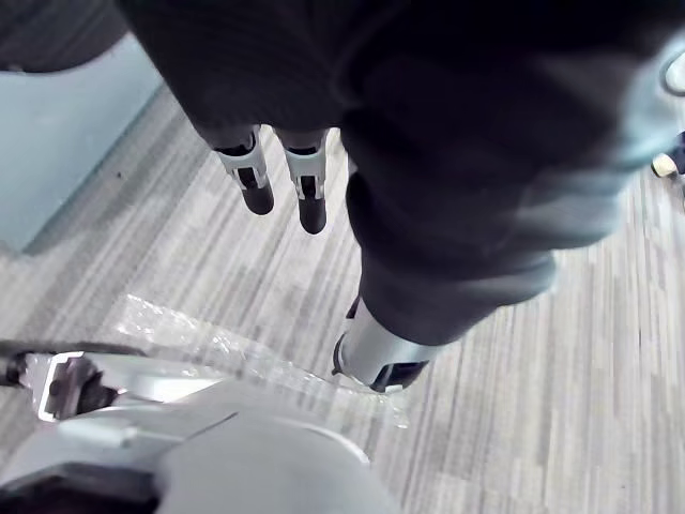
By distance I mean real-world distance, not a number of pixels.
The straight-line distance between the point at (x=330, y=117) and the point at (x=517, y=351) is 87 centimetres.
The real-world distance between the point at (x=99, y=489) and the point at (x=626, y=87) is approximately 25 centimetres.
Of the point at (x=99, y=489) and the point at (x=395, y=92), the one in front from the camera's view is the point at (x=395, y=92).
The point at (x=636, y=412) lies at roughly 92 centimetres from the camera.
From where the picture was taken, the point at (x=330, y=117) is about 9 centimetres away.
